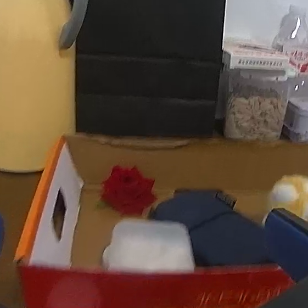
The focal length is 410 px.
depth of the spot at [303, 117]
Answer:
65.3 centimetres.
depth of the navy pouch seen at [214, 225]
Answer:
37.0 centimetres.
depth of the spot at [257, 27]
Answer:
72.3 centimetres.
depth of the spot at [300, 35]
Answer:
71.1 centimetres.
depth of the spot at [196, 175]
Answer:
48.5 centimetres.
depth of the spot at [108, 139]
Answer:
46.0 centimetres.
